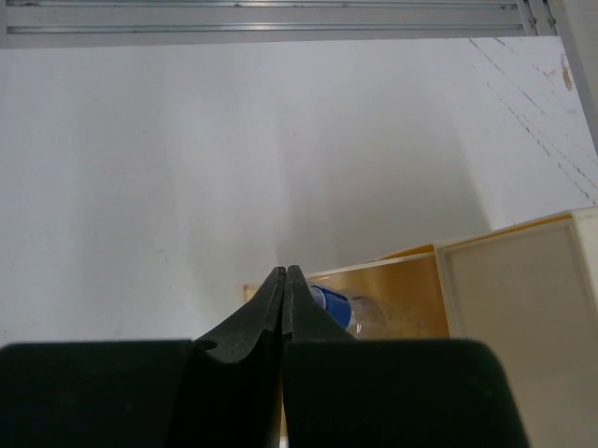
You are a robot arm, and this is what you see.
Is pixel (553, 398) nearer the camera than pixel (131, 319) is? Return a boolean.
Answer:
true
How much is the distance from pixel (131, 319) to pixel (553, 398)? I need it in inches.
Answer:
11.3
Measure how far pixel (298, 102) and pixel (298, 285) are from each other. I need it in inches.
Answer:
11.2
